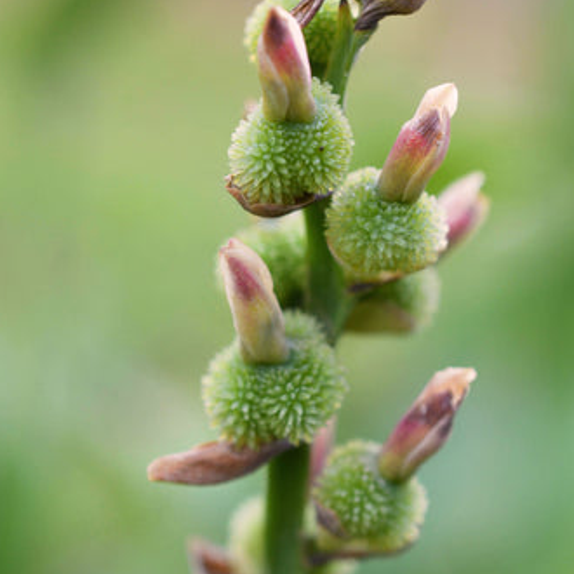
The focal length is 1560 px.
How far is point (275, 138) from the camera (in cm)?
15.2
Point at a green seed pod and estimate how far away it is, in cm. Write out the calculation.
Pixel: (275, 390)
Edges: (211, 420), (336, 360)
Span in pixels = √((336 - 211)² + (420 - 360)²) = 139 px
Actual span ≈ 1.4 cm
Depth = focal length · actual span / span in pixels = 1560 · 1.4 / 139 = 15.7 cm
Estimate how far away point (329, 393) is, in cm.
15.9
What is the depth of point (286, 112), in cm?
15.2
